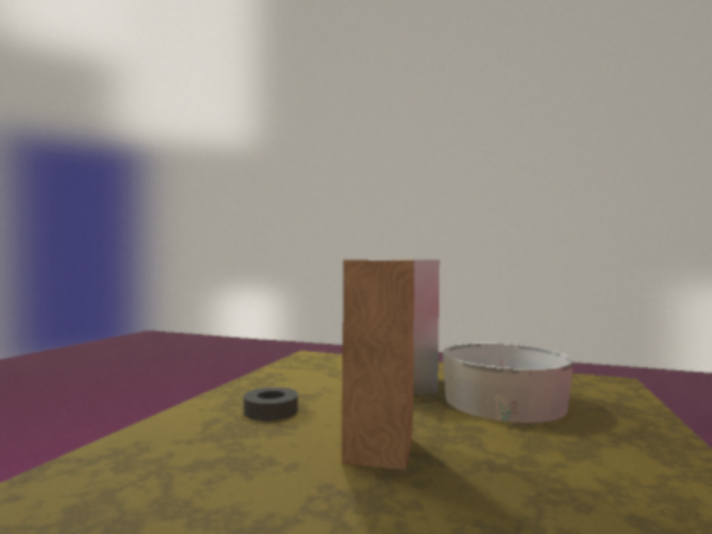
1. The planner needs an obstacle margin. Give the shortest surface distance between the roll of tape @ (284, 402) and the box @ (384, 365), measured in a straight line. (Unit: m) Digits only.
0.09
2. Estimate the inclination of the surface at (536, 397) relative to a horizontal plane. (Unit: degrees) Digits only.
85
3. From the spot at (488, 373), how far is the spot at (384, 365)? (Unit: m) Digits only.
0.17
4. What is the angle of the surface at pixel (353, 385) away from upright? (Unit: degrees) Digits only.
0
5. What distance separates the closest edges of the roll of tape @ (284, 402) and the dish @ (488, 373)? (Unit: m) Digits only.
0.18
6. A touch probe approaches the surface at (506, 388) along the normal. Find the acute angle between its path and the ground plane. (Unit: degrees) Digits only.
4
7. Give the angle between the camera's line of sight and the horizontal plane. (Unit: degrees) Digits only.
1
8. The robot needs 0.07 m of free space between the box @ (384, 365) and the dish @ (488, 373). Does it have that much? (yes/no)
yes
